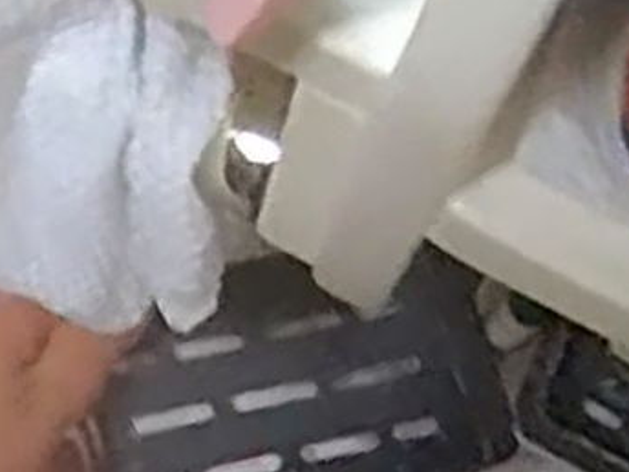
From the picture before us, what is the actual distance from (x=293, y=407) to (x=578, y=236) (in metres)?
0.225

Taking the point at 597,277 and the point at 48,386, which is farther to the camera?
the point at 48,386

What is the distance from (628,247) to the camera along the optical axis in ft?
0.782

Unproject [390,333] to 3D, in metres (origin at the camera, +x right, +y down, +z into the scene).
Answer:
(0.024, 0.031, 0.468)

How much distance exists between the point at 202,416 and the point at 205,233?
5.36 inches

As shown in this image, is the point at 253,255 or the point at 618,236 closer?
the point at 618,236

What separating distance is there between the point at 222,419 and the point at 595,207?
0.229 m

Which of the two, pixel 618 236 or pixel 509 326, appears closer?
pixel 618 236

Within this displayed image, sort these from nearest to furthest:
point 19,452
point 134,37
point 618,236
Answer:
point 618,236 → point 134,37 → point 19,452

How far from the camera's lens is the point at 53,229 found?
0.338 m

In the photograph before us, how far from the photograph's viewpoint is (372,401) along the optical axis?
45.6cm

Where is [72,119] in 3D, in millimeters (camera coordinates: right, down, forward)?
(-55, -26, 321)

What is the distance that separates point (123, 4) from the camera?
31.7 centimetres

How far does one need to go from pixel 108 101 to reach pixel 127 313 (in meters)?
0.060

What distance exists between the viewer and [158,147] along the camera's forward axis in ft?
1.024

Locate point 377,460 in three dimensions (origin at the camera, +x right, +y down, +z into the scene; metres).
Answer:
(0.019, 0.069, 0.449)

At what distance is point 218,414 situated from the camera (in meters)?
0.445

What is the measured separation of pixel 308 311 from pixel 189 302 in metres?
0.128

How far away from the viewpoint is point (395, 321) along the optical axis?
470 mm

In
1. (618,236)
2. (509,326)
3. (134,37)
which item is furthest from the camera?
(509,326)

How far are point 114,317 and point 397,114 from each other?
0.152 m

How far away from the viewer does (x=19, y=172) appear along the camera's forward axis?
0.325m

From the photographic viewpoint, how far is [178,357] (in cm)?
44.9
